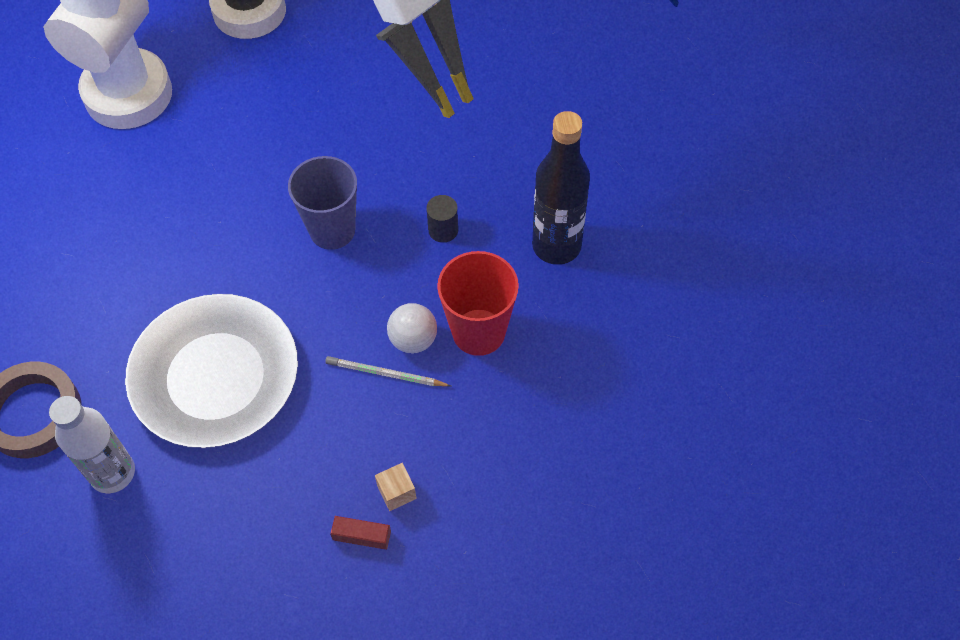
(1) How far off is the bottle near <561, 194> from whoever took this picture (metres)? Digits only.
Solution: 1.28
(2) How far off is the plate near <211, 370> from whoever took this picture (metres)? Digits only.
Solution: 1.34
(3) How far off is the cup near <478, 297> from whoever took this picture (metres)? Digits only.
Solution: 1.35
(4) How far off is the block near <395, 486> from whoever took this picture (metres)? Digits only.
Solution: 1.24
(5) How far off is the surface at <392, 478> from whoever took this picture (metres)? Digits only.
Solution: 1.24
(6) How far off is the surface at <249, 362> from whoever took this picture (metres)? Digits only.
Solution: 1.34
